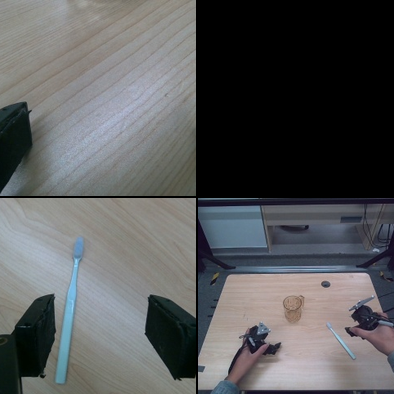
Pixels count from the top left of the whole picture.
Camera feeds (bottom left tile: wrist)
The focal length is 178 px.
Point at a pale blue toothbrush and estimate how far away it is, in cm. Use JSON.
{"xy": [69, 308], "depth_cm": 22.9}
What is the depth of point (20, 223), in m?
0.244
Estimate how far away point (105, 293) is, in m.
0.240
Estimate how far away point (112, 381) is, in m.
0.223
